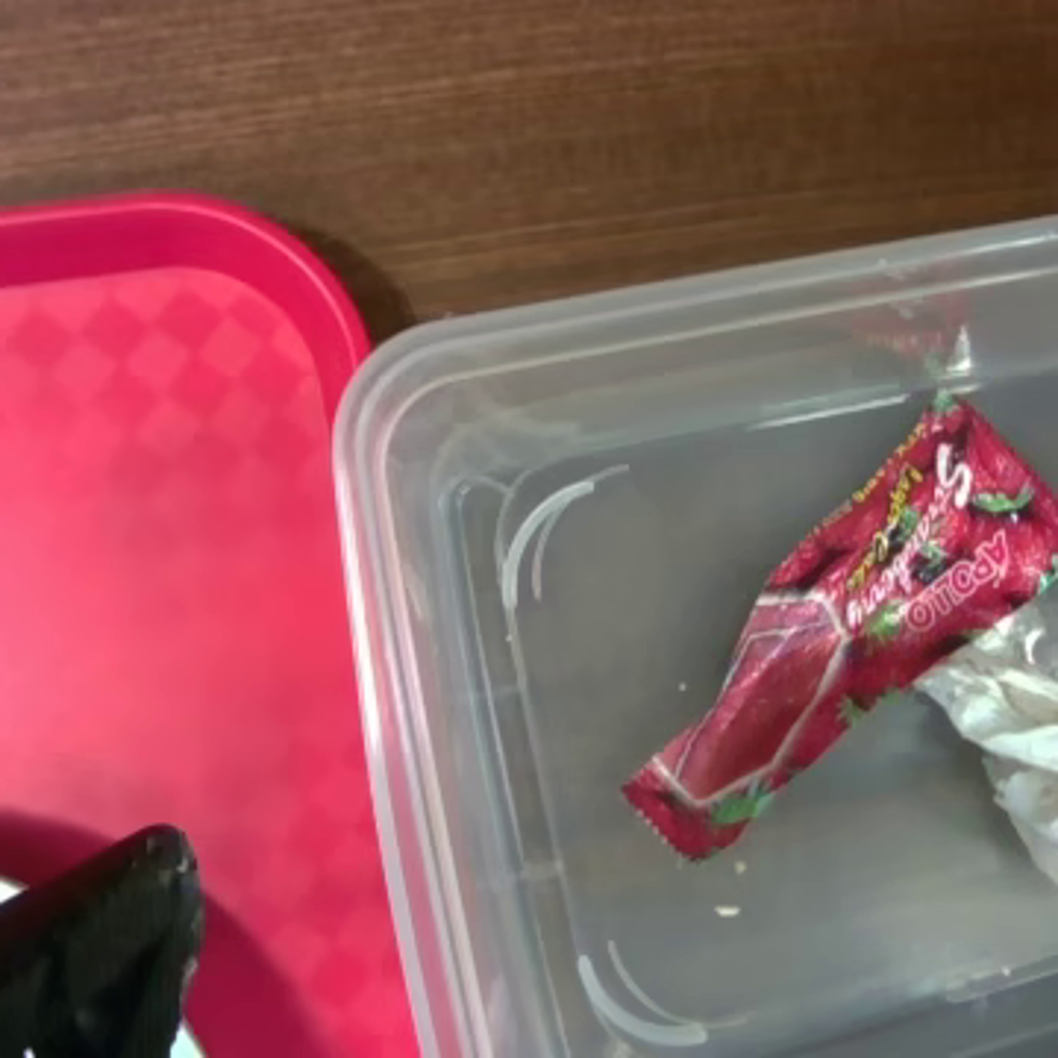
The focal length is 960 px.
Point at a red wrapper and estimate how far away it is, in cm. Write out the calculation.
Location: (856, 633)
Endpoints: (643, 819), (1025, 462)
Span in pixels = √((1025 - 643)² + (819 - 462)²) = 523 px
True span ≈ 13.6 cm
Depth = focal length × true span / span in pixels = 960 × 13.6 / 523 = 25.0 cm
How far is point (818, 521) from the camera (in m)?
0.260
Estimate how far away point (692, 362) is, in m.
0.184
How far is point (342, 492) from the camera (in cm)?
14.3
